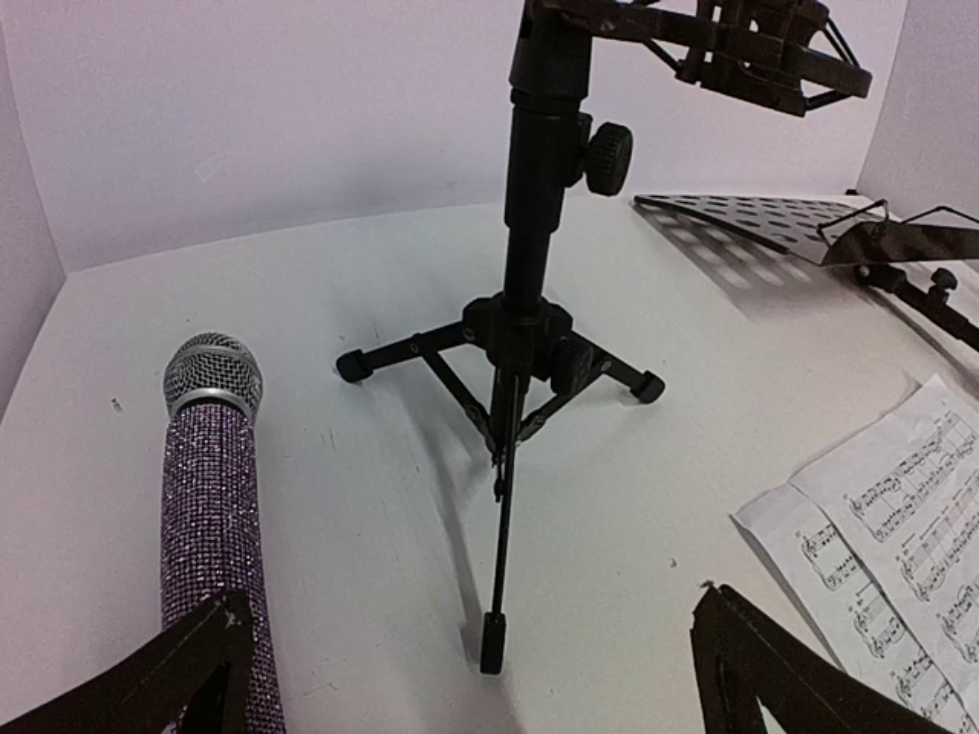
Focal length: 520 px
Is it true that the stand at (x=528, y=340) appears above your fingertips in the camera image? Yes.
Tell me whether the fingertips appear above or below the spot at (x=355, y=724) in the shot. In the shot, the fingertips are above the spot at (x=355, y=724).
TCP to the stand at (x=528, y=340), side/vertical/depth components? I can touch the stand at (x=528, y=340) with my fingertips by moving 0.8 inches to the right, 0.5 inches up and 4.3 inches forward.
